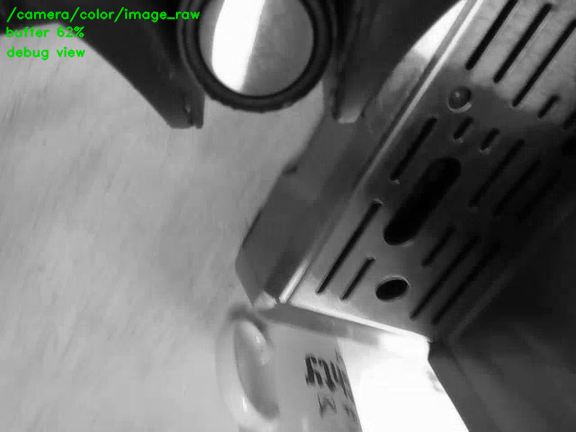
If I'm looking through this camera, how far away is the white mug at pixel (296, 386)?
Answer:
Roughly 34.9 centimeters.
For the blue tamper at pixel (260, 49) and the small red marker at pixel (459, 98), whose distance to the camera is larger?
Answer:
The small red marker.
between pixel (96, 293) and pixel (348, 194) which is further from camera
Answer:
Pixel (96, 293).
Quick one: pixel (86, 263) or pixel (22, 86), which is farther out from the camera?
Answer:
Pixel (86, 263).
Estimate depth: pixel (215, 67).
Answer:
Roughly 8.9 centimeters.
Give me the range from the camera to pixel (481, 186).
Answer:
Roughly 27.5 centimeters.
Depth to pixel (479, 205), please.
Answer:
Roughly 28.2 centimeters.
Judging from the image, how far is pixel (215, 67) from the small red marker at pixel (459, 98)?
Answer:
Roughly 18.2 centimeters.
